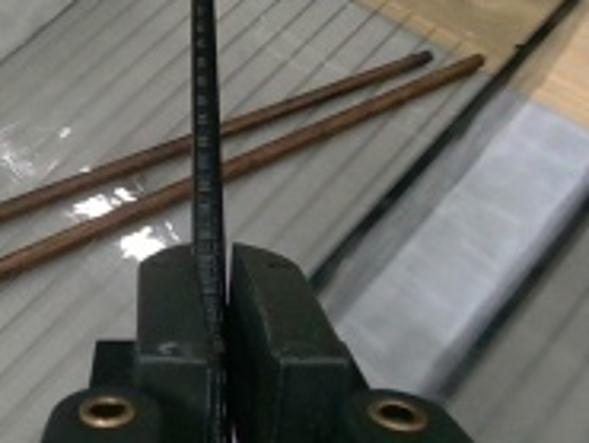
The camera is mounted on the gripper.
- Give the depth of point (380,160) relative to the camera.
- 23.0 cm
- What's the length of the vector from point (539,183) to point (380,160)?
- 4.8 cm
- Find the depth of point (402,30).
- 25.8 cm
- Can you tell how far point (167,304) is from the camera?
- 8.3 cm
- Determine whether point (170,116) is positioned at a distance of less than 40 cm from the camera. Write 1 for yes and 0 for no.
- 1
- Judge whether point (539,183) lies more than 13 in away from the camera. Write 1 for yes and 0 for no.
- 0
